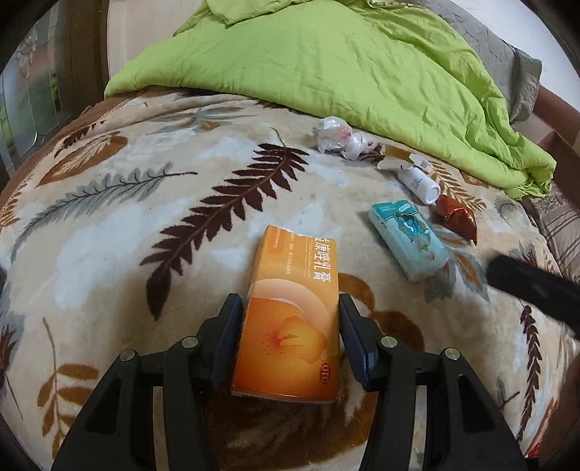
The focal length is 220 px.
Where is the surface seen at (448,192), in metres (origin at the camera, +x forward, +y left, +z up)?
(0.282, -0.253, 0.077)

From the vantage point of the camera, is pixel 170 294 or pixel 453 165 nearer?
pixel 170 294

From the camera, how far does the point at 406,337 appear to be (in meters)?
0.128

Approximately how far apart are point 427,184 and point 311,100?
25.7cm

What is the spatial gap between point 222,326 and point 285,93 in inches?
15.67

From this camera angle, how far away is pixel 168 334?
10.0cm

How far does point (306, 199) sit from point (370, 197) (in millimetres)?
75

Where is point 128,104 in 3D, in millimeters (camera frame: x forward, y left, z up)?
(330, 360, 307)

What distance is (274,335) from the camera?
0.305 ft

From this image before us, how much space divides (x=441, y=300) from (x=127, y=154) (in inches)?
14.64

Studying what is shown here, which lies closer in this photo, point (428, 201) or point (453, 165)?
point (428, 201)

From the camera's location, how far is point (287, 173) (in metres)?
0.223

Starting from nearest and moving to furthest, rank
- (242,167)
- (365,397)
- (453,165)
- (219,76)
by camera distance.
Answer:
(365,397), (242,167), (219,76), (453,165)

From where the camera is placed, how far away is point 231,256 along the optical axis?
0.146 metres

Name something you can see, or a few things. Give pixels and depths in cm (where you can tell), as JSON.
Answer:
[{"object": "foil wrapper", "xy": [457, 217], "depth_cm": 20.8}, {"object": "leaf-patterned blanket", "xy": [120, 232], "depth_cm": 13.6}, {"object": "striped pillow", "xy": [558, 221]}, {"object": "rumpled green quilt", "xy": [344, 65], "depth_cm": 33.6}, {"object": "orange medicine box", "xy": [294, 275], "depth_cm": 11.9}]

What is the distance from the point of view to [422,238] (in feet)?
0.534

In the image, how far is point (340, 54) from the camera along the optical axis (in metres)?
0.332

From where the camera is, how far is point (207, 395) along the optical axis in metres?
0.084
